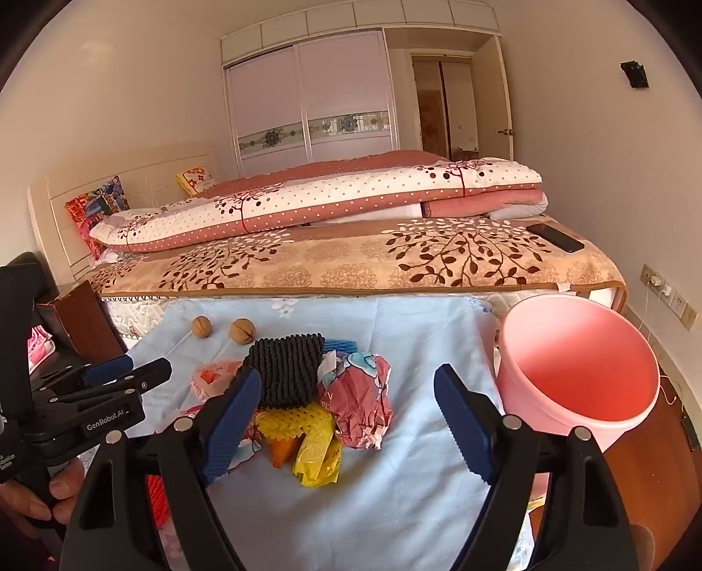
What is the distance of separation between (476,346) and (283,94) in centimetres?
292.2

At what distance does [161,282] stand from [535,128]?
2584mm

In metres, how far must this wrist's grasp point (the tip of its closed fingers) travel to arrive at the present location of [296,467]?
0.108

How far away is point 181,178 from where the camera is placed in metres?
1.599

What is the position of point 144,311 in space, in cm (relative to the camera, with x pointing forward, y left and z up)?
(65.6, 62.7, -3.9)

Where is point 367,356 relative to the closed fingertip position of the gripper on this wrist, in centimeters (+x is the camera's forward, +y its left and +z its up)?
(8.8, -1.5, -1.1)

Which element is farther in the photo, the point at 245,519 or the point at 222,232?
the point at 222,232

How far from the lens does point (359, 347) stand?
1.053ft

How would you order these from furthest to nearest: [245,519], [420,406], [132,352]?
[132,352] → [420,406] → [245,519]

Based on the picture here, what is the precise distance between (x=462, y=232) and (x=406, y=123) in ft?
8.707

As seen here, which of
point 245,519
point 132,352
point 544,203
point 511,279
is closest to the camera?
point 245,519

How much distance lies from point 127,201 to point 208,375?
156.8 centimetres

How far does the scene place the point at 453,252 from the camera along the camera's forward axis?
490mm

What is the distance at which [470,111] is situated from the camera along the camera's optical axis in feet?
8.537

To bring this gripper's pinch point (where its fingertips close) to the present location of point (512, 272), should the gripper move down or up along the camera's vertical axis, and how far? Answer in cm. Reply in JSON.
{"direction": "up", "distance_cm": 8.6}

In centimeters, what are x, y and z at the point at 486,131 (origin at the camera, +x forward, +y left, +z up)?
(235.1, -157.2, 189.8)

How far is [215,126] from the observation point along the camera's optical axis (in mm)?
2076

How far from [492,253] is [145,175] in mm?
1993

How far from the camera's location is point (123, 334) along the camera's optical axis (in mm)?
744

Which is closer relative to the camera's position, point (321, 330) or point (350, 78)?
point (321, 330)

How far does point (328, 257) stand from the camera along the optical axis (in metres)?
0.545

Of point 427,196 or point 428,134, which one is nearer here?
point 427,196

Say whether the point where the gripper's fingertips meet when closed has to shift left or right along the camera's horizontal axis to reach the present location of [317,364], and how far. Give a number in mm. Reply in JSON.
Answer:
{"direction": "left", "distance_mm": 28}

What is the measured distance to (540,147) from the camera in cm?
150.1

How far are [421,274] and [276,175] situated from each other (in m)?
1.482

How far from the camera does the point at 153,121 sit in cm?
128.3

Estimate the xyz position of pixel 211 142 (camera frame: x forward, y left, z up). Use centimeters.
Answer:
(204.3, 132.2, 150.1)
